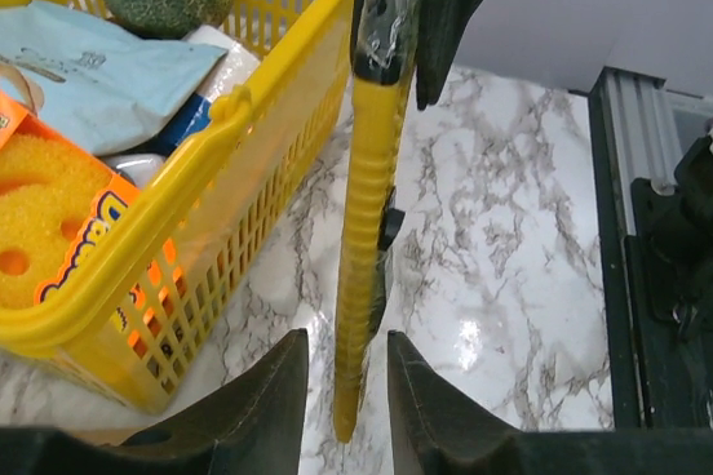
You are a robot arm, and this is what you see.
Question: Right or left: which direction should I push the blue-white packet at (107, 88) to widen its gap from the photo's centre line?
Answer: left

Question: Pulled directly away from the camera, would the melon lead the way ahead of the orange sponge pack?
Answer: yes

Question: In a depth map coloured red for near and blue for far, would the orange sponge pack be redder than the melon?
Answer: yes

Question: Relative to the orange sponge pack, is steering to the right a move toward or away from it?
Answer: away from

